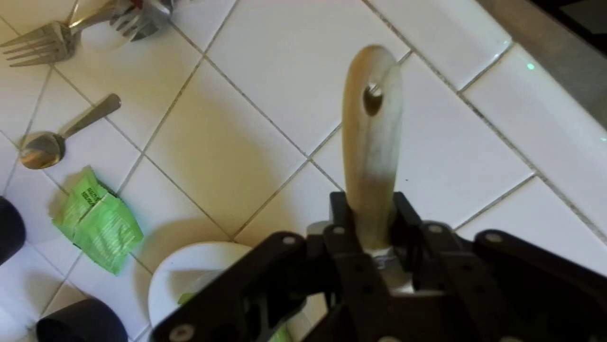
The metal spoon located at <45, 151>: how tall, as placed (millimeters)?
22
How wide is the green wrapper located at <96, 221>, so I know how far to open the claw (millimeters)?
79
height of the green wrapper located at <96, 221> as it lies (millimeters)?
30
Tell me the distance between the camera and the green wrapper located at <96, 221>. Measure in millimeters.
332
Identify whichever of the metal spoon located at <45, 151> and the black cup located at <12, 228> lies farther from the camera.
black cup
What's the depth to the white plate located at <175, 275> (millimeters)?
354
